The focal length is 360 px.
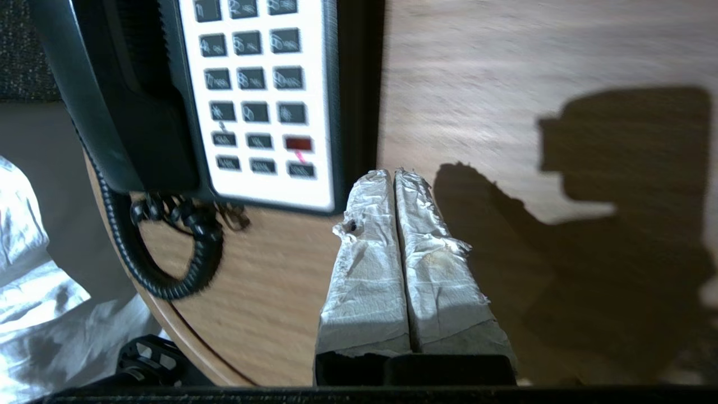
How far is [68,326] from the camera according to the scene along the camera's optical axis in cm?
55.8

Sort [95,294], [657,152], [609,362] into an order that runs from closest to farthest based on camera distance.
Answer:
1. [657,152]
2. [609,362]
3. [95,294]

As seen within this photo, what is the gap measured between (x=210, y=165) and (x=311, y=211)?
0.209ft

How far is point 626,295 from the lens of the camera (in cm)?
15.9

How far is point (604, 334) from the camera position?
0.165 m

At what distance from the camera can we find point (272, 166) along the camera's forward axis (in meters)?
0.179

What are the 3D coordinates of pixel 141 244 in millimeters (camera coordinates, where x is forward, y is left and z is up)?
(283, 174, -33)

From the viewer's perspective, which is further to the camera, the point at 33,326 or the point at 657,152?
the point at 33,326

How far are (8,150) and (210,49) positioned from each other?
45.1 centimetres

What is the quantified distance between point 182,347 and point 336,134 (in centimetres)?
23.3

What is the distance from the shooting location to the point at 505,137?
16.8 cm

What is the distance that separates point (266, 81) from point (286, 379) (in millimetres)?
202

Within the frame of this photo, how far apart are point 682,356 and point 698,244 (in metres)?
0.050

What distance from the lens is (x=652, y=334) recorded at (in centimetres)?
15.7

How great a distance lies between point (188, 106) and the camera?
0.186m

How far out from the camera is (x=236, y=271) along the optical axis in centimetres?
25.3

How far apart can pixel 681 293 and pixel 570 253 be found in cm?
4.4

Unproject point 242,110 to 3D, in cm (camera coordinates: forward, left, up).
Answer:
(17.4, 5.8, 4.5)

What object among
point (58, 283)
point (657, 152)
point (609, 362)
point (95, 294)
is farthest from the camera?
point (95, 294)

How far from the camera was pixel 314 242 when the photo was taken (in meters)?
0.222

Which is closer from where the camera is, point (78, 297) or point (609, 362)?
point (609, 362)

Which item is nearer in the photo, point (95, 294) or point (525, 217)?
point (525, 217)

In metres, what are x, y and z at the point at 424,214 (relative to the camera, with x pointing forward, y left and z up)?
(0.104, -0.018, -0.003)
